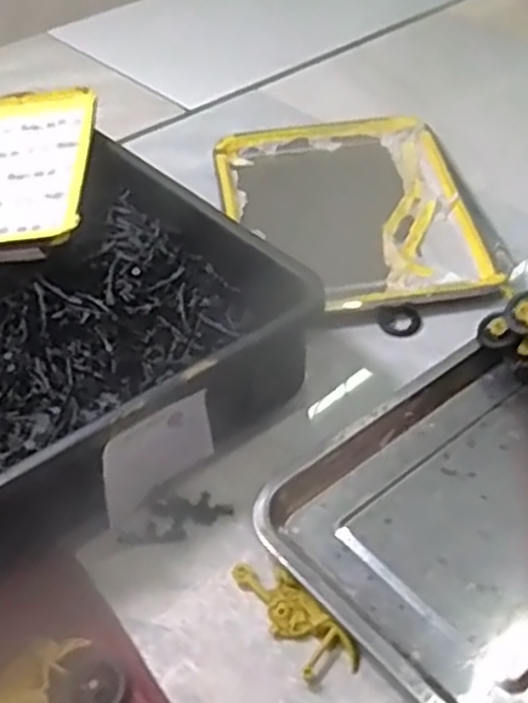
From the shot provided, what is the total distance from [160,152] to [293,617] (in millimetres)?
653

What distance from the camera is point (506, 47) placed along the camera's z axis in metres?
1.196

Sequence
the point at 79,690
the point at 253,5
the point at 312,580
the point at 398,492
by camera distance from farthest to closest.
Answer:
the point at 253,5, the point at 398,492, the point at 312,580, the point at 79,690

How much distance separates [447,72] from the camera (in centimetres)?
115.7

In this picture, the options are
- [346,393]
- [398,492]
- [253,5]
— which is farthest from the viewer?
[253,5]

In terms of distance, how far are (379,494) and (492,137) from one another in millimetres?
672

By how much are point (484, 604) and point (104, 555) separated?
25.8cm

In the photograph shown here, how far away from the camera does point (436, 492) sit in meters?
0.585

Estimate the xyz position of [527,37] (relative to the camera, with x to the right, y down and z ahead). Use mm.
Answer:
(414, -492, 1224)

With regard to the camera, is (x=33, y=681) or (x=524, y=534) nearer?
(x=33, y=681)

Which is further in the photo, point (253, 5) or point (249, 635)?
point (253, 5)

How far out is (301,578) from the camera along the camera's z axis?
528mm

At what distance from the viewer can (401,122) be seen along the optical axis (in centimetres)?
100.9

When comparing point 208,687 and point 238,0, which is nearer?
point 208,687

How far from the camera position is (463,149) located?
42.43 inches

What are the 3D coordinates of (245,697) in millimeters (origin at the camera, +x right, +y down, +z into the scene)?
(-10, 209, 484)

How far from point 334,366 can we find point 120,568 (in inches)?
9.99

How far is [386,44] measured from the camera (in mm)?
1218

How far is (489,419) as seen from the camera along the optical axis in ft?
2.071

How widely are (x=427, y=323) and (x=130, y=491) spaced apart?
0.320m

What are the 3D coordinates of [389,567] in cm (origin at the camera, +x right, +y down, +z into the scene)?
(8.7, 14.9, 54.5)

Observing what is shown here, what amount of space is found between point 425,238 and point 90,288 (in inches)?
13.99

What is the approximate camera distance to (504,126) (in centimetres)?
108.4
